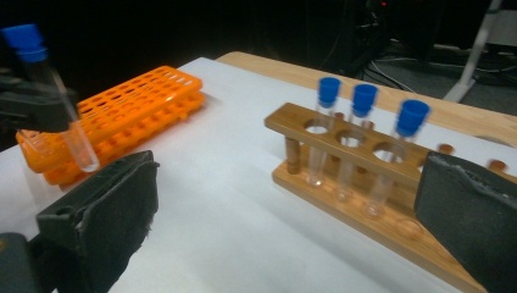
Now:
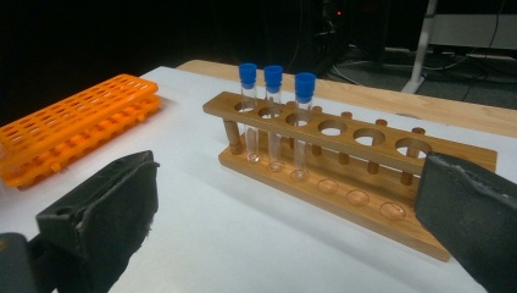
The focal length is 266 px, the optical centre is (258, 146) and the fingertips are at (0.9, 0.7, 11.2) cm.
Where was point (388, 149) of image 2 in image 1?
out of view
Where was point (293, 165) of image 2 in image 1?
[364, 196]
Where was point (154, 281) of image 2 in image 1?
out of view
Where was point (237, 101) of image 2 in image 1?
[306, 118]
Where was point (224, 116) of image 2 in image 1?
[289, 134]
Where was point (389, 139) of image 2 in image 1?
out of view
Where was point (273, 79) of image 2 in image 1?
[364, 102]
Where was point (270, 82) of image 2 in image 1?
[358, 104]
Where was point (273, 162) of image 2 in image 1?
[338, 189]
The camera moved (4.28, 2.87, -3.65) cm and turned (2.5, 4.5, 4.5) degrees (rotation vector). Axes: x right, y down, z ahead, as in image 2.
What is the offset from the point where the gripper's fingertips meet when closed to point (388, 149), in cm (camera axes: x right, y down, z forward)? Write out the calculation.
In image 1: out of view, so can't triangulate
Depth by eye: about 18.5 cm
Right of the camera = (x - centre x) * depth / focal length = (388 - 258) * 18.5 / 266 = 9.0 cm
Down from the camera = (y - centre y) * depth / focal length = (149 - 146) * 18.5 / 266 = 0.2 cm
Offset = (right, down, depth) - fingertips = (9.0, 0.2, 18.5) - (0.9, 0.7, 11.2) = (8.1, -0.5, 7.3) cm
Between the fingers? no
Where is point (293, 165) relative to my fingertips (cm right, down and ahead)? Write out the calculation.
In image 1: (364, 196)
Lens distortion: small
Corrected for the turn = (364, 196) rotated by (-2.5, -4.5, -4.5) degrees = (345, 199)
Disparity in x = 345 - 293 = 52 px
Pixels from centre = 345 - 258 = 87 px
Depth = (focal length * move right - pixels from centre * move ahead) / disparity = (266 * 4.28 - 87 * (-3.65)) / 52 = (1138.48 - (-317.55)) / 52 = 1456.03 / 52 = 28.0 cm
Right of the camera = (x - centre x) * depth / focal length = (293 - 258) * 28.0 / 266 = 3.7 cm
Down from the camera = (y - centre y) * depth / focal length = (165 - 146) * 28.0 / 266 = 2.0 cm
Offset = (right, down, depth) - fingertips = (3.7, 2.0, 28.0) - (0.9, 0.7, 11.2) = (2.8, 1.3, 16.8) cm
Between the fingers? no
